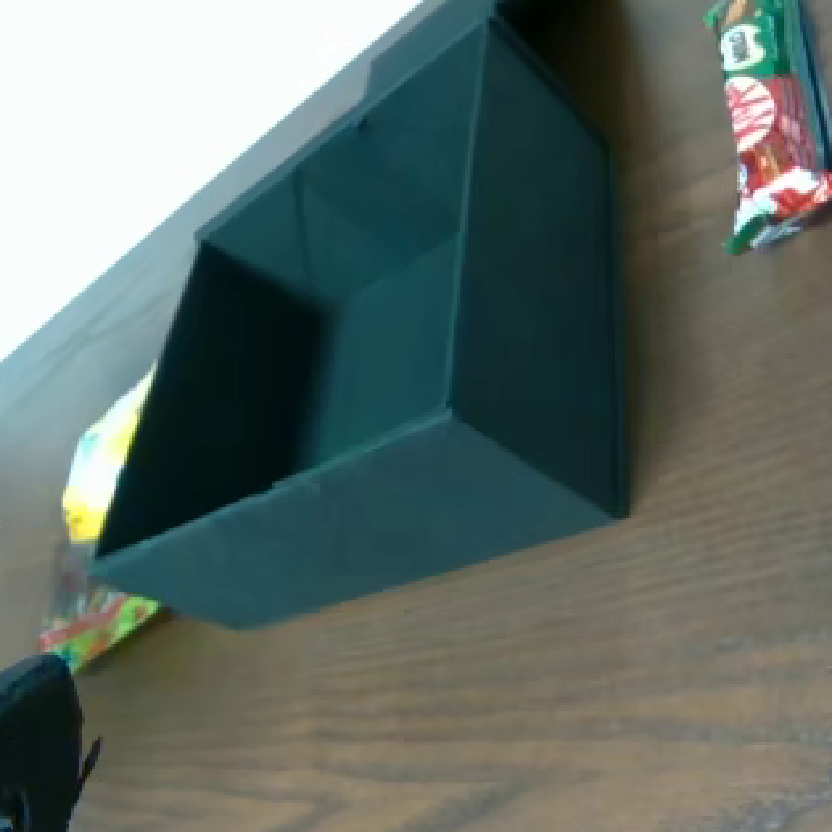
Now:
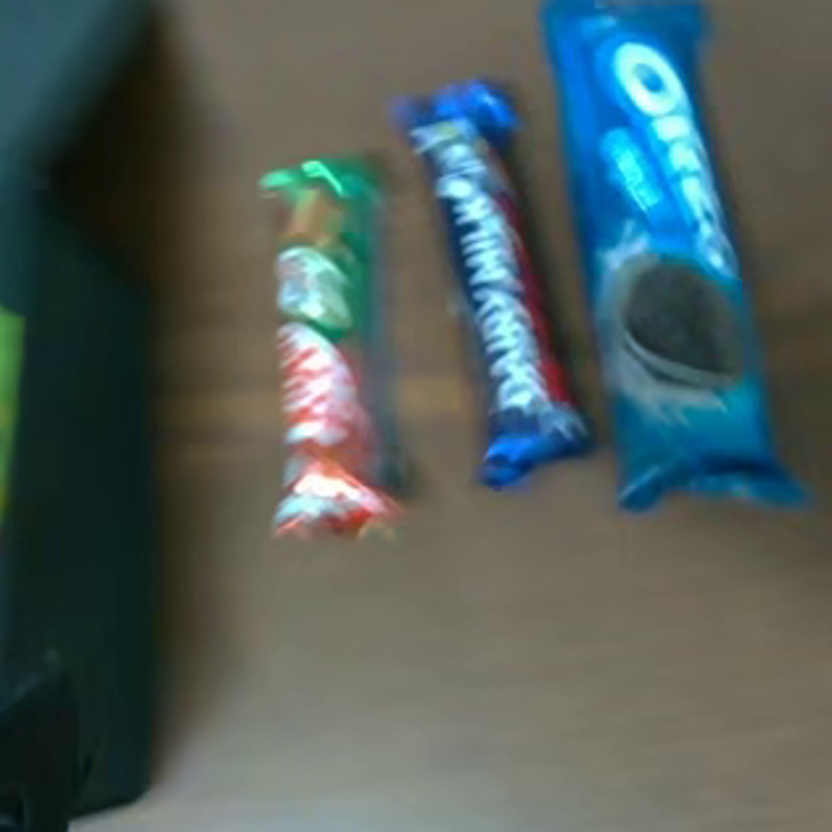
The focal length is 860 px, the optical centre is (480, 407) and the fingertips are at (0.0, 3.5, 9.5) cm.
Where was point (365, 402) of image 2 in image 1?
[803, 121]
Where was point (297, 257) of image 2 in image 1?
[724, 34]
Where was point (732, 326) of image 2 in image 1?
out of view
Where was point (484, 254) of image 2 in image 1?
out of view
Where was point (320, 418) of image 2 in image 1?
[760, 129]
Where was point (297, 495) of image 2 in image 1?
[745, 205]
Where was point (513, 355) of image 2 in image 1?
out of view
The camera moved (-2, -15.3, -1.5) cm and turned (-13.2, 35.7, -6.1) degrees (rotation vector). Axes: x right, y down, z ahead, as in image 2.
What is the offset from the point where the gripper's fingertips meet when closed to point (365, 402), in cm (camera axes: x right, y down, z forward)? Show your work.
In image 1: (803, 121)
Lens distortion: small
Without the rotation = (803, 121) rotated by (13.2, -35.7, 6.1) degrees = (293, -98)
Disparity in y = -98 - 402 = -500 px
Pixels from centre = -98 - 407 = -505 px
Depth = (focal length * move down - pixels from centre * move ahead) / disparity = (860 * (-15.3) - (-505) * (-1.5)) / (-500) = (-13158 - 757.5) / (-500) = -13915.5 / (-500) = 27.8 cm
Right of the camera = (x - centre x) * depth / focal length = (365 - 480) * 27.8 / 860 = -3.7 cm
Down from the camera = (y - centre y) * depth / focal length = (402 - 407) * 27.8 / 860 = -0.2 cm
Offset = (right, down, depth) - fingertips = (-3.7, -0.2, 27.8) - (0.0, 3.5, 9.5) = (-3.7, -3.7, 18.3) cm
If I closed now, would that point be between the fingertips? no
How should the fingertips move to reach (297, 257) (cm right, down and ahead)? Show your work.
In image 1: (724, 34)
Lens distortion: small
Without the rotation = (724, 34) rotated by (13.2, -35.7, 6.1) degrees = (221, -238)
Disparity in y = -238 - 257 = -495 px
Pixels from centre = -238 - 407 = -645 px
Depth = (focal length * move down - pixels from centre * move ahead) / disparity = (860 * (-15.3) - (-645) * (-1.5)) / (-495) = (-13158 - 967.5) / (-495) = -14125.5 / (-495) = 28.5 cm
Right of the camera = (x - centre x) * depth / focal length = (297 - 480) * 28.5 / 860 = -6.1 cm
Down from the camera = (y - centre y) * depth / focal length = (257 - 407) * 28.5 / 860 = -5.0 cm
Offset = (right, down, depth) - fingertips = (-6.1, -5.0, 28.5) - (0.0, 3.5, 9.5) = (-6.1, -8.5, 19.0) cm
If I closed now, would that point be between the fingertips? no
